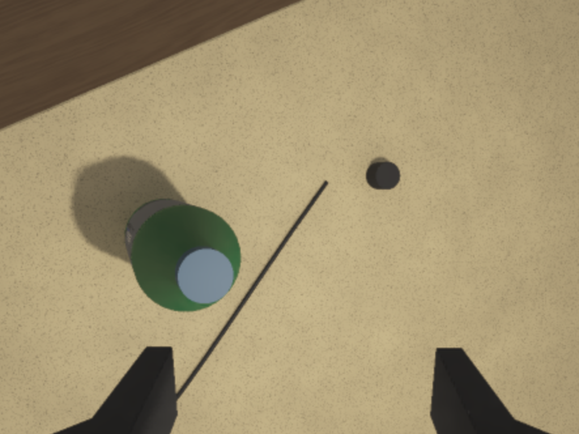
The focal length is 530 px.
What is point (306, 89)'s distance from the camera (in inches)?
20.75

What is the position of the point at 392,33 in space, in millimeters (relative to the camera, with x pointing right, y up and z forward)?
(106, 187, 553)

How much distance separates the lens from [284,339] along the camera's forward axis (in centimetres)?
53.6

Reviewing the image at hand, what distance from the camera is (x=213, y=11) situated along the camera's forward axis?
4.697ft

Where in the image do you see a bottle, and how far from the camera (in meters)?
(170, 243), 0.319 meters

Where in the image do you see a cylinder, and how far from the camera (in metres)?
(383, 175), 0.534 metres

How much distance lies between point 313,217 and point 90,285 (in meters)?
0.22

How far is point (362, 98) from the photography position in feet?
1.79

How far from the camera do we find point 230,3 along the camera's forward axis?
1.44 metres

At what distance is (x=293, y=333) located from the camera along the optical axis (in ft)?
1.77

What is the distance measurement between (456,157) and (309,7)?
0.22 m

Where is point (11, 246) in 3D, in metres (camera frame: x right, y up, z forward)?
(-0.231, -0.025, 0.454)

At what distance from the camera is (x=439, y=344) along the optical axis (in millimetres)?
597

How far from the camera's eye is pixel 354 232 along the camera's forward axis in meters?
0.55
